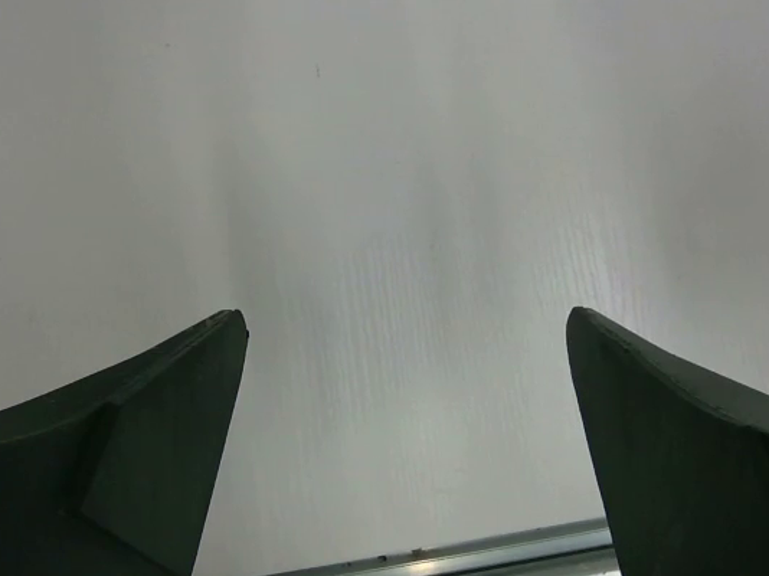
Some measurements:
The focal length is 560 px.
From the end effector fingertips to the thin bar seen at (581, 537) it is 0.240 m.
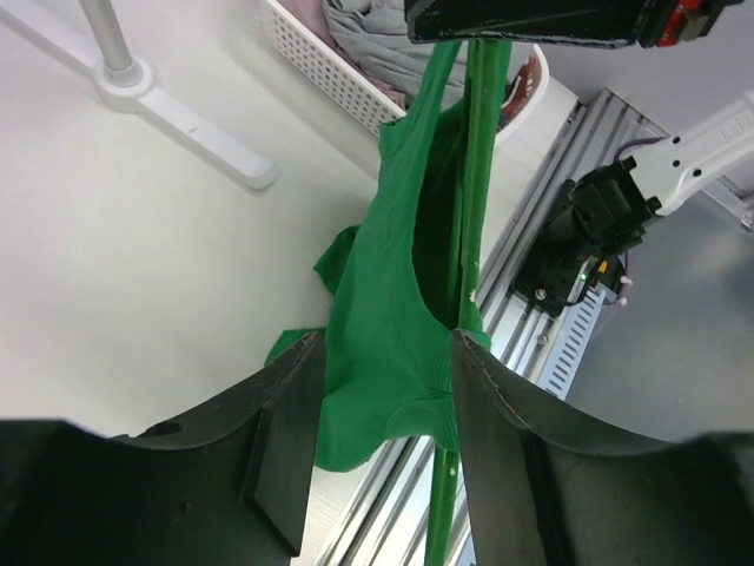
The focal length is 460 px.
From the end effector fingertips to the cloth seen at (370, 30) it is 0.450 m.
